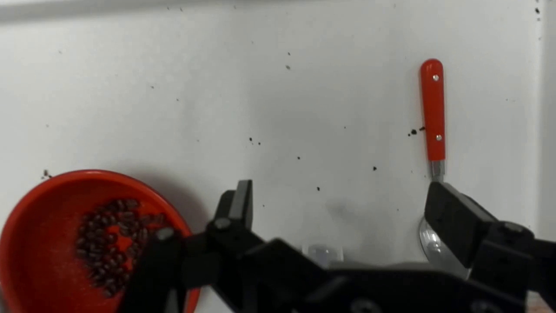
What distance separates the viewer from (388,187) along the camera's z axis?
29.7cm

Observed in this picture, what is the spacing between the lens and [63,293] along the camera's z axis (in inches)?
11.78

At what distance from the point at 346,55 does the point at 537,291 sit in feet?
0.71

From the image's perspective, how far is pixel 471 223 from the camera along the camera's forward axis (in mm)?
126

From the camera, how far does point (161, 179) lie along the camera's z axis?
305 millimetres

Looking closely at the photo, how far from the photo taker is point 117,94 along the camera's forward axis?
29.4 centimetres

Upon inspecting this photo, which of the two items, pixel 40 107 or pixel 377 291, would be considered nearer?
pixel 377 291

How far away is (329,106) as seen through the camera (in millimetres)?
288

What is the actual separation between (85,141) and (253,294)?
27.4cm

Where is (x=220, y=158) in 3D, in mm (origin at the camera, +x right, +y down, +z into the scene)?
(-53, 2, 299)

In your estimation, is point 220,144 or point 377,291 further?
point 220,144

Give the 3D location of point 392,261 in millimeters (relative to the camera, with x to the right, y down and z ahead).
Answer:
(112, 102, 308)

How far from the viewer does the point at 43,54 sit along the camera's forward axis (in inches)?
11.46

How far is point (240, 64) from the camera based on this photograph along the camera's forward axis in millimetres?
286

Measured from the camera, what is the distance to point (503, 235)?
10.9 centimetres

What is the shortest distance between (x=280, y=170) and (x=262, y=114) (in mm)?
55

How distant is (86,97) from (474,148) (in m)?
0.36

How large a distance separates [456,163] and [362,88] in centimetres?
11.0

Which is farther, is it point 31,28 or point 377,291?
point 31,28

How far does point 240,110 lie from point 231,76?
1.23 inches

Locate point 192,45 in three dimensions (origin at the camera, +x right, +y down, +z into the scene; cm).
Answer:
(-7.5, -9.9, 28.5)
